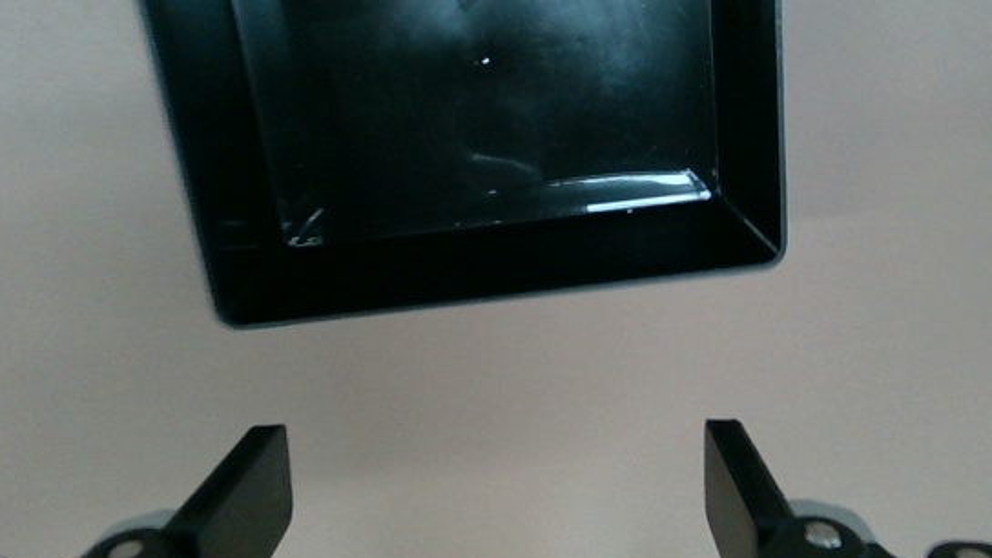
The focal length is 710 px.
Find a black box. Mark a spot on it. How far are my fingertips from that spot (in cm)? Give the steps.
Where the fingertips would meet: at (497, 434), depth ≈ 16.4 cm
Black box: at (761, 30), depth ≈ 38.2 cm
Ahead = object depth - fingertip depth = 38.2 - 16.4 = 21.8 cm
Right of the fingertips ≈ 12.9 cm
Down from the fingertips ≈ -14.0 cm
Straight-line distance = √(ahead² + right² + down²) = √(21.8² + 12.9² + (-14.0)²) = 28.9 cm
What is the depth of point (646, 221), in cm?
47.5
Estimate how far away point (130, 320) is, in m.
0.501
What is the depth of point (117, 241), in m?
0.486
